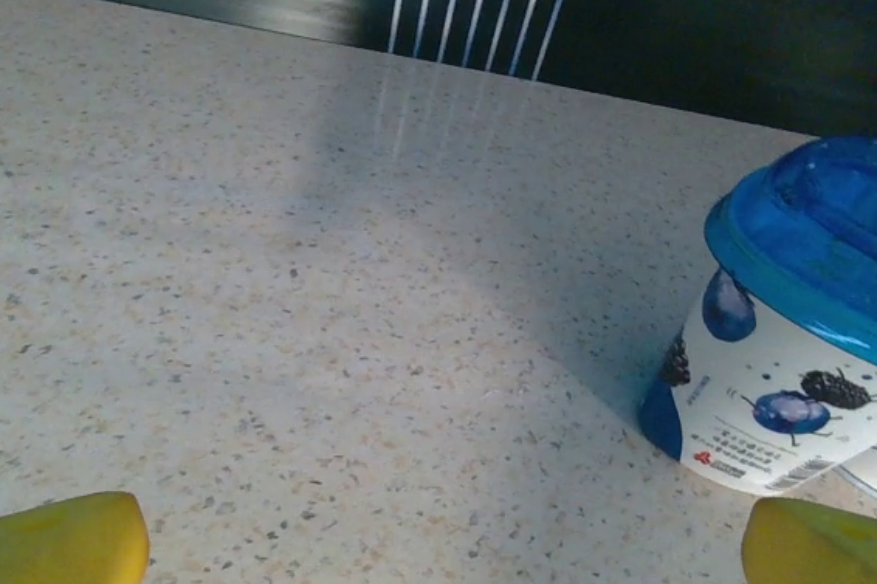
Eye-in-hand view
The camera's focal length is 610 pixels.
Input: How far left/right must the TCP travel to sit in line with the blue-lidded cup at 797,364?
Output: right: 104 millimetres
Input: Along the tool's pointing axis, how far past the tip is the blue-lidded cup at 797,364?
Output: ~84 millimetres
